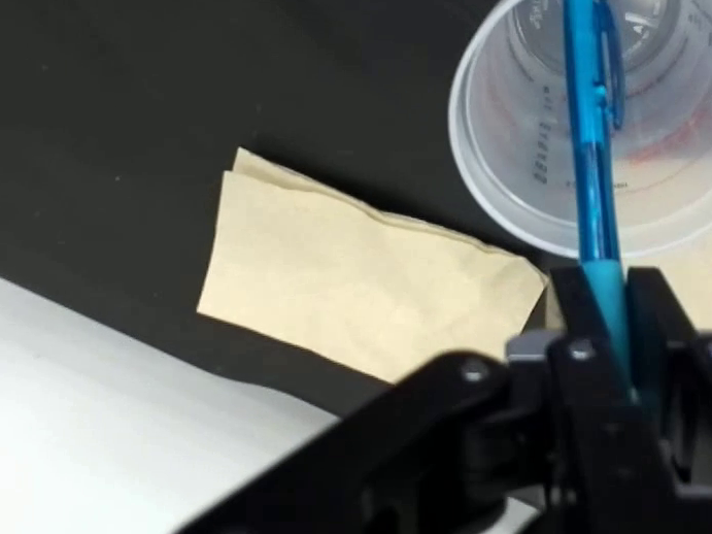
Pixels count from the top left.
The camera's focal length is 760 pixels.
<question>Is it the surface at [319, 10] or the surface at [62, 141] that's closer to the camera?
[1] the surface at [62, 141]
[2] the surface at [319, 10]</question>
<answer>[2] the surface at [319, 10]</answer>
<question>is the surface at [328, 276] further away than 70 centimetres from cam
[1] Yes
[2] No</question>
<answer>[2] No</answer>
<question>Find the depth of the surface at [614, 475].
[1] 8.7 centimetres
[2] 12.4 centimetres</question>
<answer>[1] 8.7 centimetres</answer>
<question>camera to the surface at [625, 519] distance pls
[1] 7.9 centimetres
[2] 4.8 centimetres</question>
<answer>[1] 7.9 centimetres</answer>
